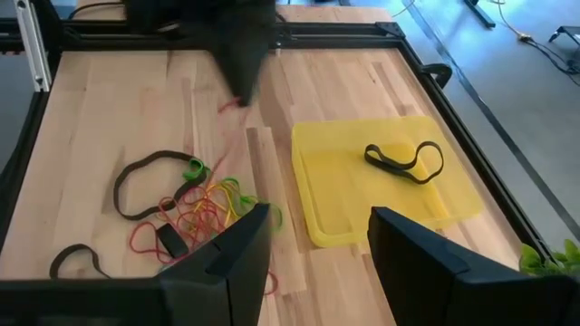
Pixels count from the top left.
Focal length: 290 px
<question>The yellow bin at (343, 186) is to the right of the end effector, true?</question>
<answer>Yep</answer>
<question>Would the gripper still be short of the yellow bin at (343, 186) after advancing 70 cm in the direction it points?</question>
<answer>Nope</answer>
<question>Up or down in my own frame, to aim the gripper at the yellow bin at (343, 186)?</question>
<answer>Down</answer>
